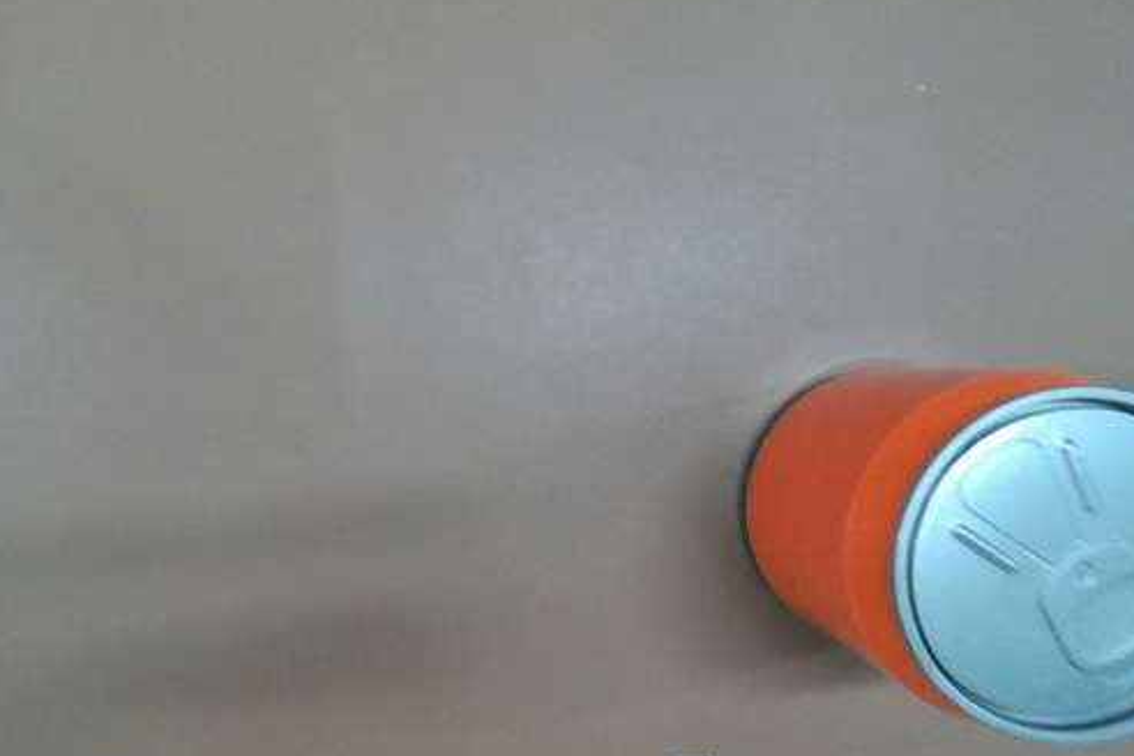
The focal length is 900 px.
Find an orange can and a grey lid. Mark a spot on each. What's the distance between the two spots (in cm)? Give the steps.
Orange can: at (985, 528), depth ≈ 41.0 cm
Grey lid: at (1047, 540), depth ≈ 40.9 cm
Offset across the image ≈ 3.0 cm
Depth offset = 41.0 - 40.9 = 0.1 cm
Total distance = √(offset across the image² + depth offset²) = √(3.0² + 0.1²) = 3.0 cm
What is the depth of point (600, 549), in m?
0.611
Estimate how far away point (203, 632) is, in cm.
62.1
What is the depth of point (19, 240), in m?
0.598
